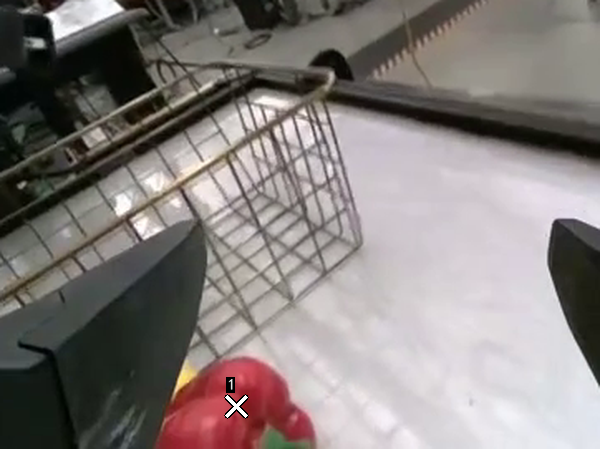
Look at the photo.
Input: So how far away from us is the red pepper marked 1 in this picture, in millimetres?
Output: 199 millimetres
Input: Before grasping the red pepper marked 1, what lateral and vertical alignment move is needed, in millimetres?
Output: left: 46 millimetres, down: 103 millimetres
